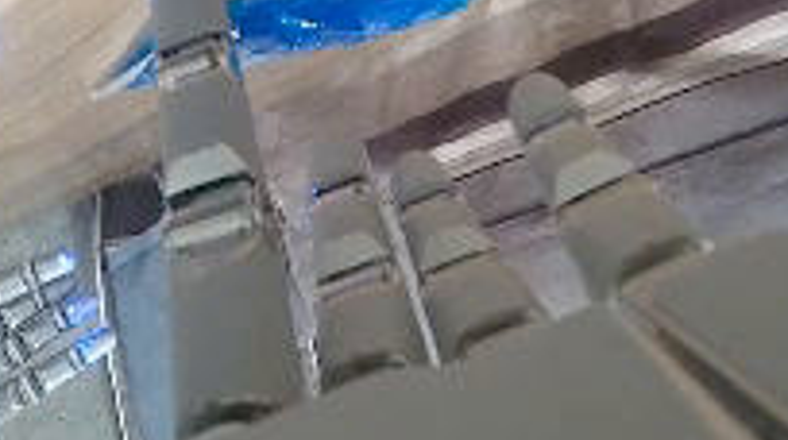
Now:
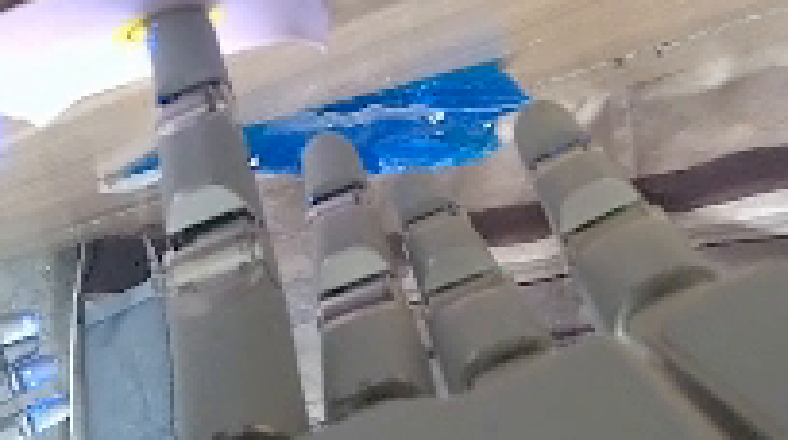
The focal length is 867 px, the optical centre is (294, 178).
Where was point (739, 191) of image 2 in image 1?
[738, 21]
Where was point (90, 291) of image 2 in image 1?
[110, 237]
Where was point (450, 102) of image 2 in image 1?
out of view
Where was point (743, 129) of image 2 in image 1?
out of view
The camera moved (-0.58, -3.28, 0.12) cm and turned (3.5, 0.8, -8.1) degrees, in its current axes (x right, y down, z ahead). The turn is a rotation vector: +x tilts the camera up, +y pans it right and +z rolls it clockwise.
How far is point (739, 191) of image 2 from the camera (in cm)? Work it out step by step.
In image 1: (738, 21)
Lens distortion: small, but non-square pixels can throw off triangulation
Depth by eye ~ 70.9 cm
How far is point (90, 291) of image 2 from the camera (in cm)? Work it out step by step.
In image 1: (110, 237)
Lens distortion: small, but non-square pixels can throw off triangulation
Depth by eye ~ 121.4 cm
